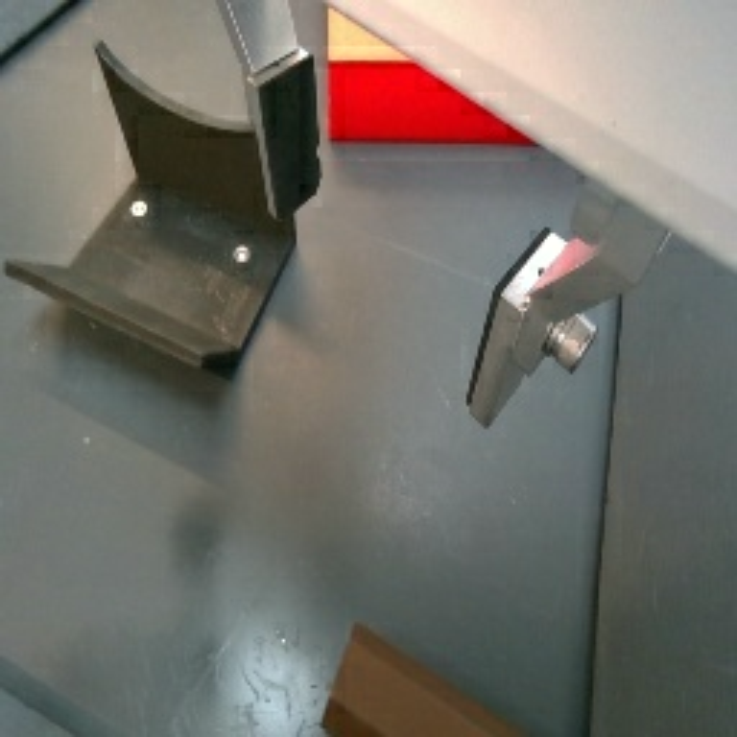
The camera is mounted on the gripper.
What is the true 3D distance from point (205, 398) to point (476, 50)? Approximately 21.1 centimetres
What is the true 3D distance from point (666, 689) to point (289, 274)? Approximately 24.4 centimetres
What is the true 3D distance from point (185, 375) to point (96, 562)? Approximately 8.3 centimetres
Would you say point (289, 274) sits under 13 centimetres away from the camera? No
